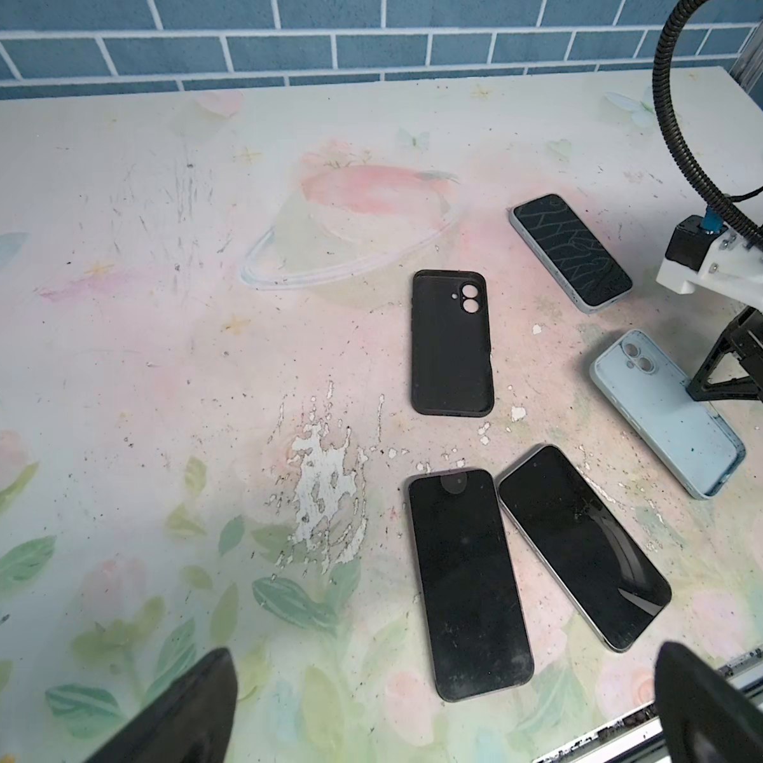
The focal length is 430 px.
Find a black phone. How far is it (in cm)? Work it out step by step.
Location: (470, 594)
Edges: (422, 591), (514, 577)
Size in pixels = √((514 − 422)² + (591 − 577)²) = 93 px
True size ≈ 6.9 cm
Depth = focal length × true size ÷ size in pixels = 430 × 6.9 ÷ 93 = 31.9 cm
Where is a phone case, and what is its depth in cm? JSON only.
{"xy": [690, 438], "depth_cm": 38.1}
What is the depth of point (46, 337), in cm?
35.9
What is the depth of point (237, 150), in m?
0.478
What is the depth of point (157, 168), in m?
0.452
